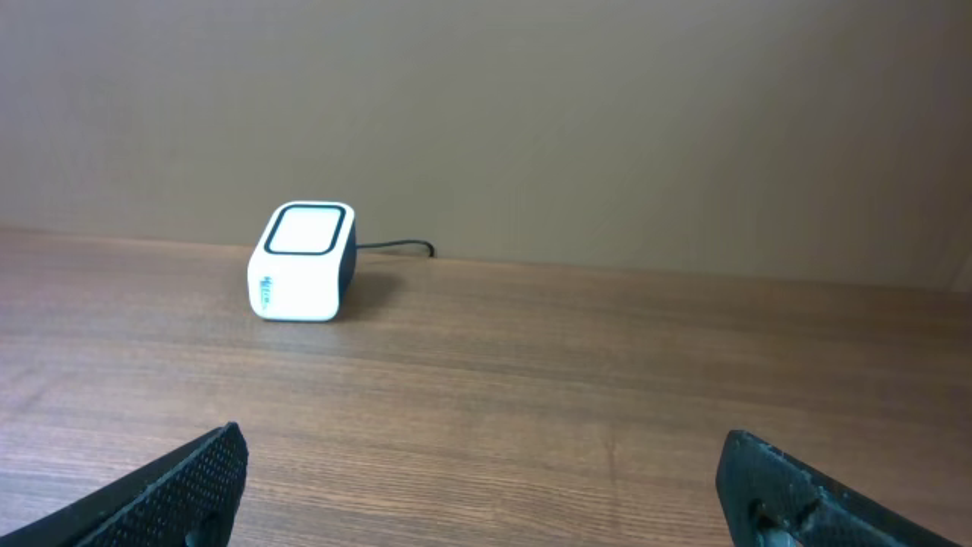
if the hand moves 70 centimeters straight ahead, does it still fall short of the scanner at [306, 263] no
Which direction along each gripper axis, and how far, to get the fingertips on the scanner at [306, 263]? left 17.3 centimeters, then down 12.0 centimeters, then forward 36.4 centimeters
